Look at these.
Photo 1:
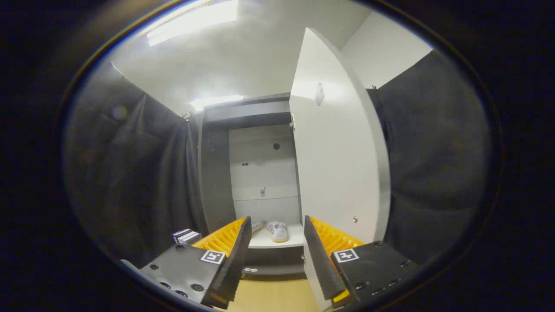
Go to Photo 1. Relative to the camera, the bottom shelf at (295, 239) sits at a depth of 46.9cm.
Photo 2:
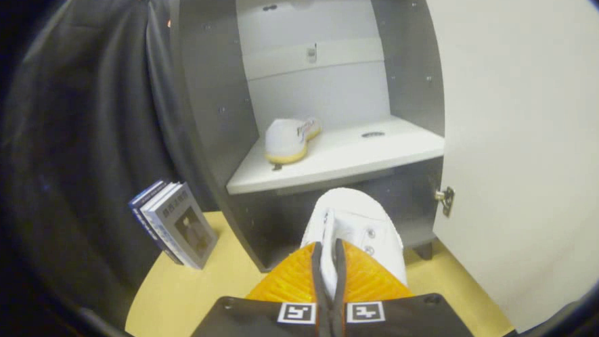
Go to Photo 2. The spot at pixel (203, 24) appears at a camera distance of 24.1cm.
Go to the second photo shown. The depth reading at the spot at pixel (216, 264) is 54.8cm.
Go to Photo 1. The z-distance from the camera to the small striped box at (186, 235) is 55.7cm.
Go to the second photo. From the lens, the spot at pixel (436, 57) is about 24.5cm away.
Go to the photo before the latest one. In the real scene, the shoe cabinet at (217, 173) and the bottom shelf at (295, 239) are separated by 43.9cm, point to point.
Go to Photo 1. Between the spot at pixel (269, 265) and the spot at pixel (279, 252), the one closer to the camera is the spot at pixel (269, 265).
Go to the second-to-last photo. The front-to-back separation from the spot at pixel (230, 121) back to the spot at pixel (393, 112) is 19.6cm.
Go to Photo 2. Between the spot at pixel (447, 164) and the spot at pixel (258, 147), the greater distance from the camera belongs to the spot at pixel (258, 147).
